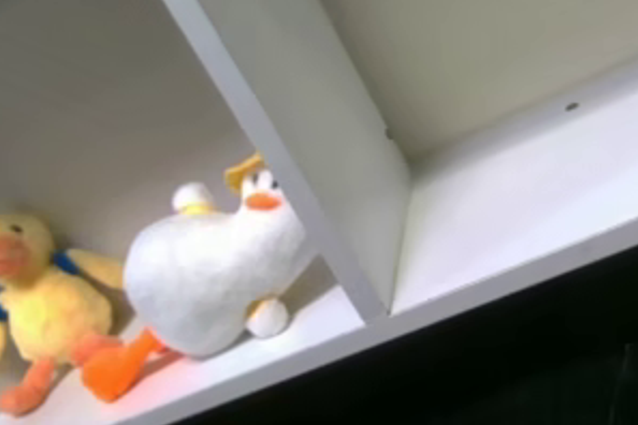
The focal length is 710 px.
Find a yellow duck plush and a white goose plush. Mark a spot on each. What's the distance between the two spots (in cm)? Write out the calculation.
Yellow duck plush: at (46, 305), depth: about 47.3 cm
White goose plush: at (213, 262), depth: about 35.2 cm
Gap across the image: about 14.6 cm
Depth gap = 47.3 - 35.2 = 12.1 cm
Straight-line distance = sqrt(gap across the image^2 + depth gap^2) = sqrt(14.6^2 + 12.1^2) = 19.0 cm
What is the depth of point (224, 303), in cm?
36.0
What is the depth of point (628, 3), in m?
0.438
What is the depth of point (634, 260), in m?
0.423
